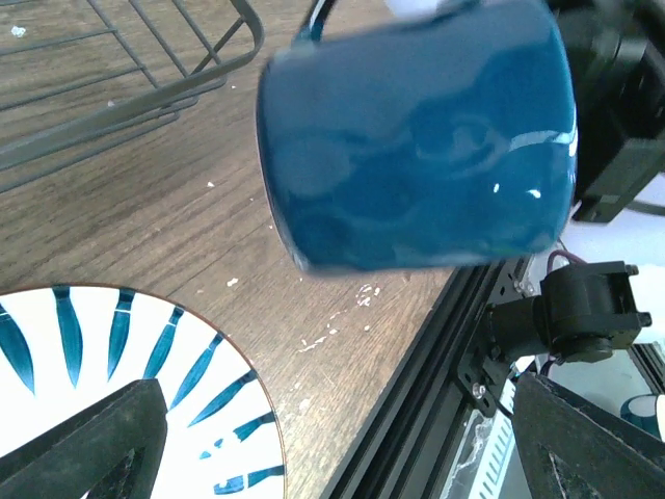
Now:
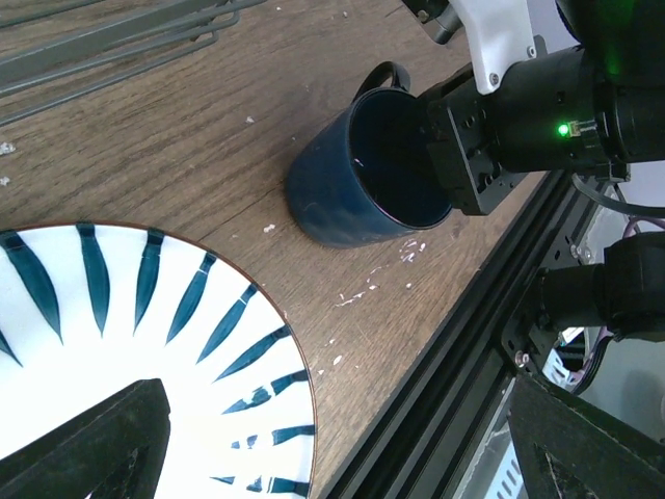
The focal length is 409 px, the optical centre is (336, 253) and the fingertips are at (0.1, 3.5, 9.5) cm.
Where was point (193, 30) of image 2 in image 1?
[157, 112]
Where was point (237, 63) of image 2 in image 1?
[197, 136]
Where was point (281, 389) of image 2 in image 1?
[249, 432]
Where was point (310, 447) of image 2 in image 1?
[280, 487]
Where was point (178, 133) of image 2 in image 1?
[144, 200]
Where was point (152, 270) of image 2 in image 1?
[123, 326]
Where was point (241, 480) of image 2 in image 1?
out of view
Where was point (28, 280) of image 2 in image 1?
[4, 341]
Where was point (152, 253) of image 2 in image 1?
[123, 310]
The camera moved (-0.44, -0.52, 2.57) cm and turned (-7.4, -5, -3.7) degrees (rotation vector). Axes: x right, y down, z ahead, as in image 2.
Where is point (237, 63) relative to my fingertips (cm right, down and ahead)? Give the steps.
In image 1: (197, 136)
Lens distortion: small
With the camera's turn undone = (197, 136) rotated by (7.4, 5, 3.7) degrees = (240, 72)
Disparity in y = 72 - 63 = 9 px, too small to triangulate
Depth ~ 28.8 cm
Right of the camera ~ -7.1 cm
Down from the camera ~ -13.5 cm
Offset = (right, down, depth) - fingertips = (-7.1, -13.5, 28.8) - (0.1, 3.5, 9.5) = (-7.2, -17.0, 19.3) cm
If I closed now, would that point be between the fingertips? no
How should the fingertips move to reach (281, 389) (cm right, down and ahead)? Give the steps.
In image 1: (249, 432)
Lens distortion: small
With the camera's turn undone = (249, 432) rotated by (7.4, 5, 3.7) degrees = (280, 366)
Disparity in y = 366 - 389 = -23 px
Pixels from centre = 366 - 253 = 113 px
Depth = (focal length * move down - pixels from centre * move ahead) / disparity = (409 * (-0.52) - 113 * 2.57) / (-23) = (-212.68 - 290.41) / (-23) = -503.09 / (-23) = 21.9 cm
Right of the camera = (x - centre x) * depth / focal length = (281 - 336) * 21.9 / 409 = -2.9 cm
Down from the camera = (y - centre y) * depth / focal length = (389 - 253) * 21.9 / 409 = 7.3 cm
Offset = (right, down, depth) - fingertips = (-2.9, 7.3, 21.9) - (0.1, 3.5, 9.5) = (-3.0, 3.8, 12.4) cm
If I closed now, would that point be between the fingertips? no
